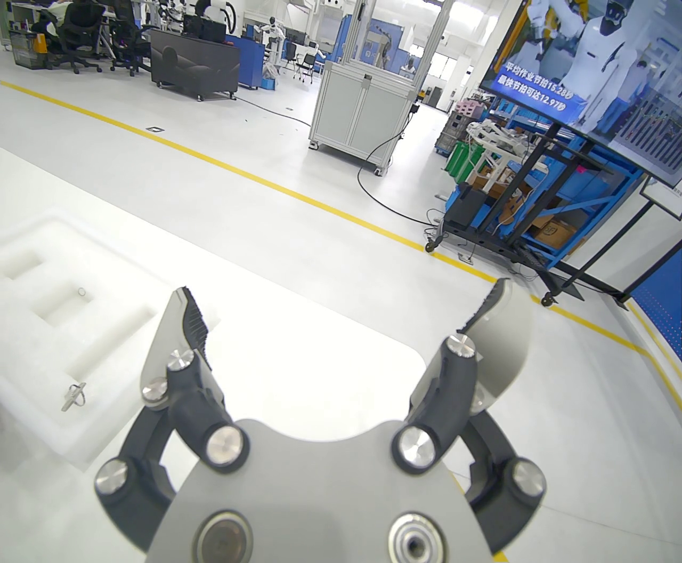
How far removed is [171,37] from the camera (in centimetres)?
299.6

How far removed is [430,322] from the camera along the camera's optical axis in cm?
132.0

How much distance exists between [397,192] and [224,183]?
1649mm

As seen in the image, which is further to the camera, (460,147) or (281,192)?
(460,147)

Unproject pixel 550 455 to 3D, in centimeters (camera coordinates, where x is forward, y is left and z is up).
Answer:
(96.5, -91.5, -73.7)

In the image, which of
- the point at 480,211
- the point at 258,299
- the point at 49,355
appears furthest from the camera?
the point at 480,211

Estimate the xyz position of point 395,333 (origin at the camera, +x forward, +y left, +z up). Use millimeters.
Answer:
(1204, -309, -276)

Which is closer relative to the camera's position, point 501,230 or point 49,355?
point 49,355

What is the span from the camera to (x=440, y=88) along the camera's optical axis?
5.58 meters

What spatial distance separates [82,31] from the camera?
133.56 inches

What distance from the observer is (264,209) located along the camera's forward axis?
172.9 cm

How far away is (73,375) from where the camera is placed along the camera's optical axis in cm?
25.0

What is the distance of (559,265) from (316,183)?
2.42 m

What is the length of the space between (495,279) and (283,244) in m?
1.56

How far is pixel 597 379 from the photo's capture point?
1358 mm

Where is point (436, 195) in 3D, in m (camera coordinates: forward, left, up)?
(2.874, -1.227, 0.912)

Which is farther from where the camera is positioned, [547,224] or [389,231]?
[547,224]

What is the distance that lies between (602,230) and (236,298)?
10.025ft

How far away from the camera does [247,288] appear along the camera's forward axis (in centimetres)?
42.7

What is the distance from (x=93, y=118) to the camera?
215.4 centimetres

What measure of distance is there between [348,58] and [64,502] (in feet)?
10.72

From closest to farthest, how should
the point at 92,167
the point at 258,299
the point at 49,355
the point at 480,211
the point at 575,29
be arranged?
1. the point at 49,355
2. the point at 258,299
3. the point at 575,29
4. the point at 92,167
5. the point at 480,211

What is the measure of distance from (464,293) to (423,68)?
2.14 metres
